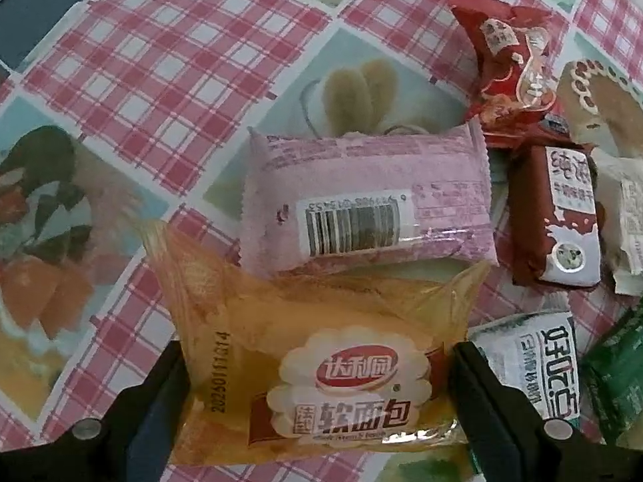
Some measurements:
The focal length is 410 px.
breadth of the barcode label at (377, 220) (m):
0.019
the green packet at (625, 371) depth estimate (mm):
148
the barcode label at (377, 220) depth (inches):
5.3
